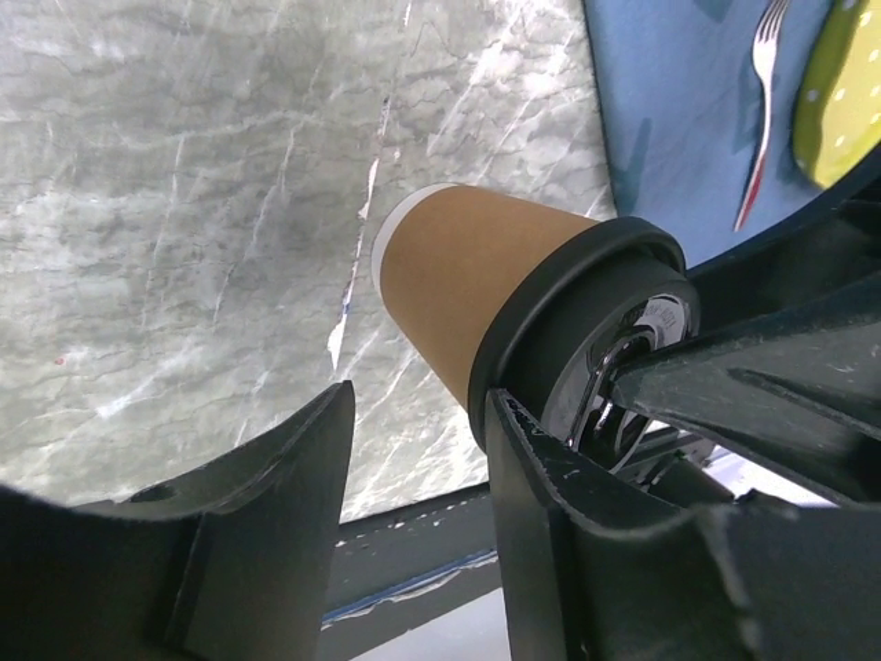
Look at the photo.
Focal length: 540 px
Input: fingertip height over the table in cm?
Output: 8.1 cm
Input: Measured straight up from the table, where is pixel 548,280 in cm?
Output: 9.2 cm
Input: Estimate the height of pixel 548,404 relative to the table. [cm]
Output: 10.7 cm
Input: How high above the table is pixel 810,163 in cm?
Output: 1.7 cm
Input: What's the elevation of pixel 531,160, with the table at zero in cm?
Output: 0.0 cm
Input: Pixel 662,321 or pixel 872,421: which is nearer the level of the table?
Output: Pixel 662,321
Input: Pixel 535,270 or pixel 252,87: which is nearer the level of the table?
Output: Pixel 252,87
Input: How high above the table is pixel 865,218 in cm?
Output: 12.1 cm
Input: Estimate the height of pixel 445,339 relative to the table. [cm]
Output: 7.2 cm
